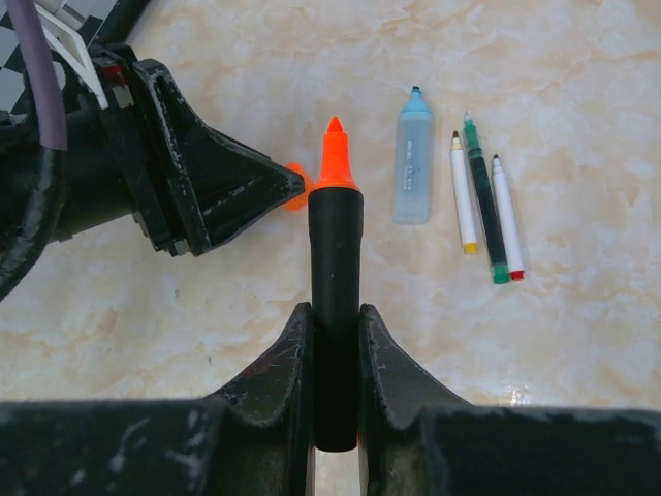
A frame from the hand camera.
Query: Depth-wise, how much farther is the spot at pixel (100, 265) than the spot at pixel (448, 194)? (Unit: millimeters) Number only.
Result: 49
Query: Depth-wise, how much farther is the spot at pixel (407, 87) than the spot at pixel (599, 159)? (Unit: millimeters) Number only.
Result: 47
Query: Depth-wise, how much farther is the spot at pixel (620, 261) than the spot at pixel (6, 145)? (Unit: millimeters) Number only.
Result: 66
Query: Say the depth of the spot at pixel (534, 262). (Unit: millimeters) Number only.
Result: 277
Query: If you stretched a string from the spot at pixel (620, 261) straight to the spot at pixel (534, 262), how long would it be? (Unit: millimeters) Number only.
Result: 51
